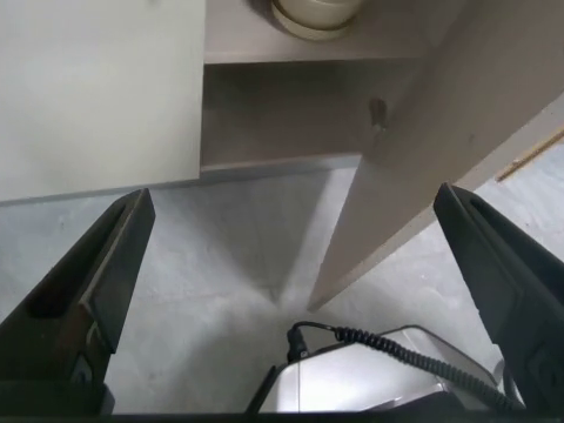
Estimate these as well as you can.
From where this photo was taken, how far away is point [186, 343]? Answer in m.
0.739
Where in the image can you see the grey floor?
[222, 307]
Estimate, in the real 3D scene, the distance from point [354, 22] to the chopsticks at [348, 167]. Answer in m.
chopsticks not visible
